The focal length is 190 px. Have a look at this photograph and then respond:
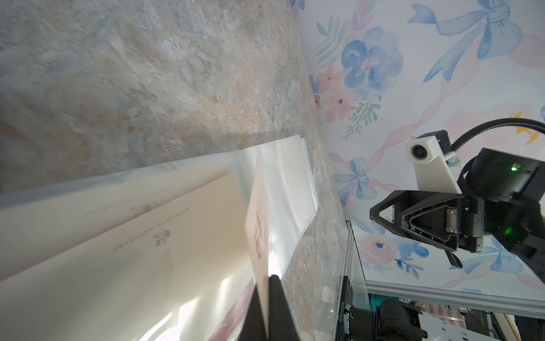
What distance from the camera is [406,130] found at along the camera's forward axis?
51.2cm

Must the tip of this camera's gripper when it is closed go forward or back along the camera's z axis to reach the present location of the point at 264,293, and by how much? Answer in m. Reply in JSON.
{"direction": "back", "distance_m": 0.017}

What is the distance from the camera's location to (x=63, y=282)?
8.2cm

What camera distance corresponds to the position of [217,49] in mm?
213

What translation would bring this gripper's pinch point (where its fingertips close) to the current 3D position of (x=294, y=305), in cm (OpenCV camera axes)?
(3.8, 13.2, 18.7)

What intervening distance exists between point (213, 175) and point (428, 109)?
56.8cm

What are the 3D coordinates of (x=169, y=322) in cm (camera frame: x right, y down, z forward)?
(-5.9, 8.3, 11.3)

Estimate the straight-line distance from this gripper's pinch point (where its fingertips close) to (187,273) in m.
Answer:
0.06

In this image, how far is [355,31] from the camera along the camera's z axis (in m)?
0.47

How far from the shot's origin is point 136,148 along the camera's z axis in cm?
13.0

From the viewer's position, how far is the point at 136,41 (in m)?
0.14

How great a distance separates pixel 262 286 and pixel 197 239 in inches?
2.85

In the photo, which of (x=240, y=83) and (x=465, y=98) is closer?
(x=240, y=83)

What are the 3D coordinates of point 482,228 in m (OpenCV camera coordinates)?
(0.265, 0.062, 0.235)

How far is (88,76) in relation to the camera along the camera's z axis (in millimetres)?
113

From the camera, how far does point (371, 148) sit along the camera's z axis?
56.8cm

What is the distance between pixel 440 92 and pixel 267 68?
1.426 feet

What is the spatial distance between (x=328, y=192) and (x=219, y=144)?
15.37 inches

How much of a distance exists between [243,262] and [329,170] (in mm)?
439

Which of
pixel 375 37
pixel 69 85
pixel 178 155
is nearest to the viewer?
pixel 69 85

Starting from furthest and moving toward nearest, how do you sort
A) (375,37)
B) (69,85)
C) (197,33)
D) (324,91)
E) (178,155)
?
1. (324,91)
2. (375,37)
3. (197,33)
4. (178,155)
5. (69,85)

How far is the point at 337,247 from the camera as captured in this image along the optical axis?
1.686ft

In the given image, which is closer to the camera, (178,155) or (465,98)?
(178,155)

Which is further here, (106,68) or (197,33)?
(197,33)

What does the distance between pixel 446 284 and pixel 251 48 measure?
0.90 meters

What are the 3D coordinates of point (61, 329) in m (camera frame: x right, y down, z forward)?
(-0.087, 0.061, 0.080)

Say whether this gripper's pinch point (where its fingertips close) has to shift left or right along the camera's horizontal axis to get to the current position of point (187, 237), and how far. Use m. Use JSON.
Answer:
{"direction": "left", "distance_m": 0.056}
